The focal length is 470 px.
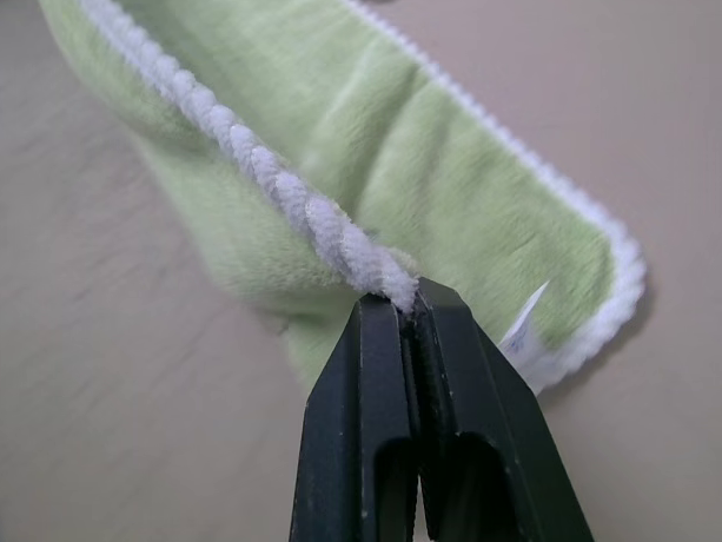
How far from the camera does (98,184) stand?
189 millimetres

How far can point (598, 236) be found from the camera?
0.167 meters

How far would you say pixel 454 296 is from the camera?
0.081 meters

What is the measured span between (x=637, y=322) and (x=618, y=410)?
1.23 inches

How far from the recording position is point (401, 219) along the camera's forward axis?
0.166m

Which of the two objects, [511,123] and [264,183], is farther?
[511,123]

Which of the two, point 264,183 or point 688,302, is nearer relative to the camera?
point 264,183

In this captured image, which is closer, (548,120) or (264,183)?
(264,183)

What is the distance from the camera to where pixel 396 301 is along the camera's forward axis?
8.2cm

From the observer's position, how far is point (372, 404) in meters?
0.061

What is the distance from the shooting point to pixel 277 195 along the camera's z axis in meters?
0.095

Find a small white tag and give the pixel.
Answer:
(523,332)

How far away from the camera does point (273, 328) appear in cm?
14.5

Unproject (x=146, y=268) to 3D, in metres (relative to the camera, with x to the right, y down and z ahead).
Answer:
(-0.078, -0.001, 0.168)

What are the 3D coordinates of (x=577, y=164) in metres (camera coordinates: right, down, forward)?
(0.087, -0.043, 0.186)

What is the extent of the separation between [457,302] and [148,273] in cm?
12.8

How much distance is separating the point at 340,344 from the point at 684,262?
147 millimetres

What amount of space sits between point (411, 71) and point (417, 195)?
3.09 inches
